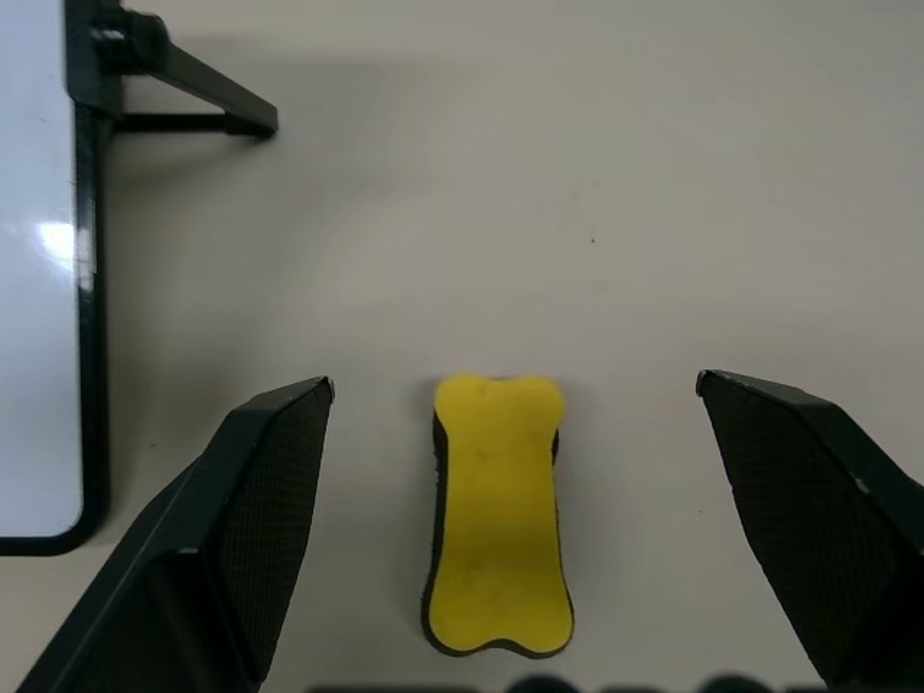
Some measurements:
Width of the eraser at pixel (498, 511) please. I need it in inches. 1.2 inches.
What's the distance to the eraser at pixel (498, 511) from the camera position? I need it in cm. 13.9 centimeters.
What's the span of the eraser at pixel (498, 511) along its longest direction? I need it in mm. 64 millimeters.
